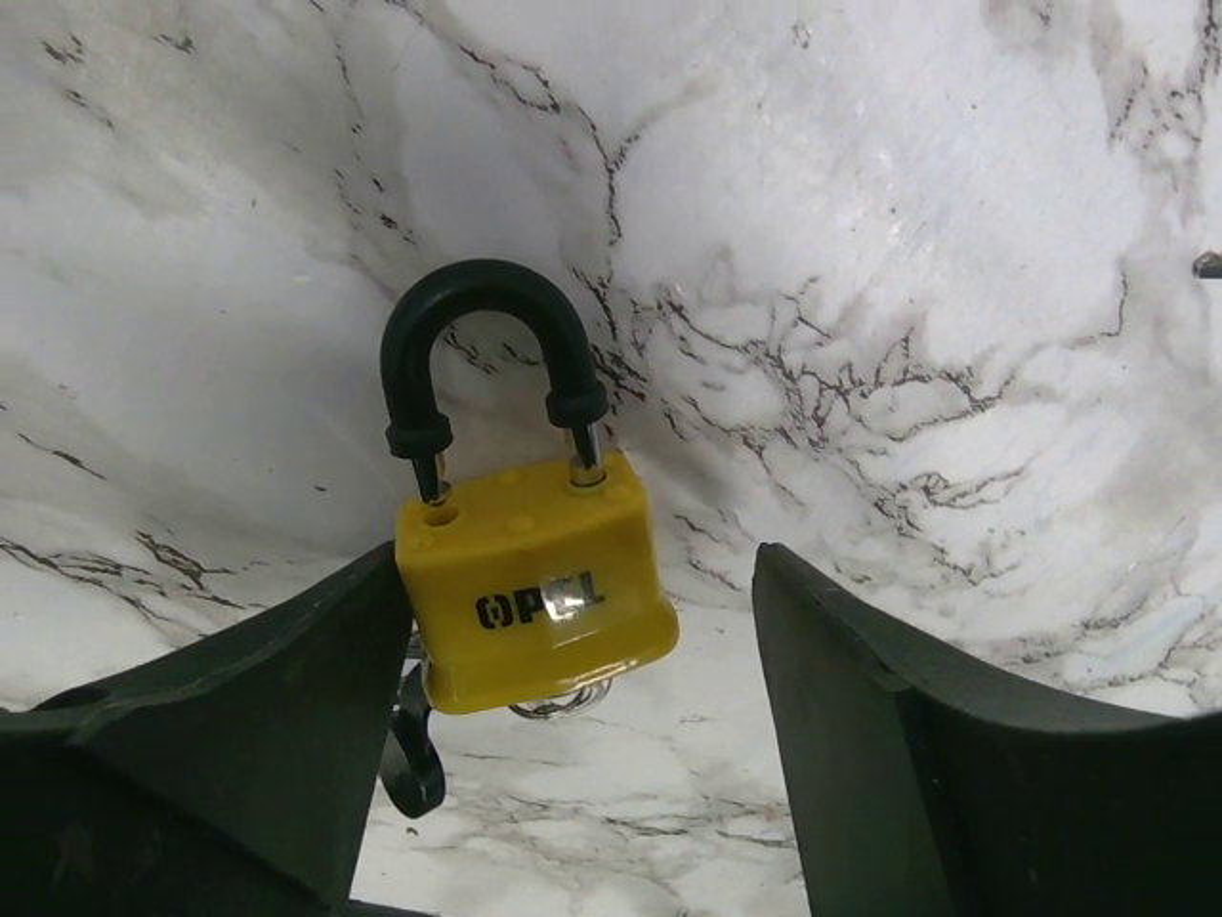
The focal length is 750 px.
I'd like to know the width of the small yellow padlock at (527,564). Report lengths in cm. No need to be exact. Return JSON.
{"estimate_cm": 4}
Could you tell me how long the small yellow padlock at (527,564) is in the real world in cm? No need to be exact. Return JSON.
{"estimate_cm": 8}
distance camera the small yellow padlock at (527,564)
Report lengths in cm. No need to be exact. Return JSON.
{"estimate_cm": 13}
